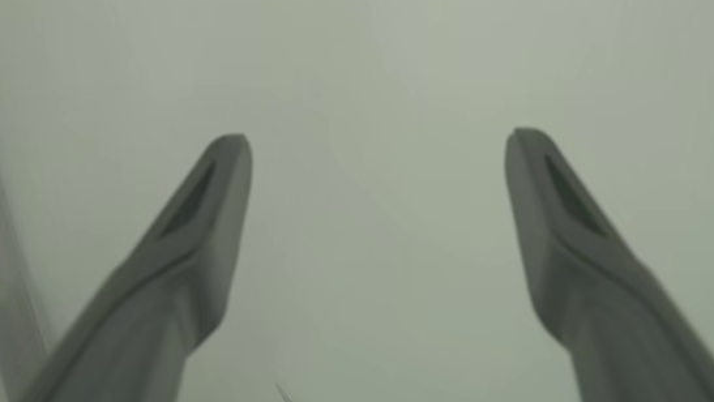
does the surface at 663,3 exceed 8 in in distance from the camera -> Yep
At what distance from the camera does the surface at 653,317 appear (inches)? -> 3.0 in
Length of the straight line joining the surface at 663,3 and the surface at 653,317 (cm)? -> 28.6 cm
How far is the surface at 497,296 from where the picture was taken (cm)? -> 43.3 cm
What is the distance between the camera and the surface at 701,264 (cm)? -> 35.9 cm
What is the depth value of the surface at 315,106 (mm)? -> 443 mm
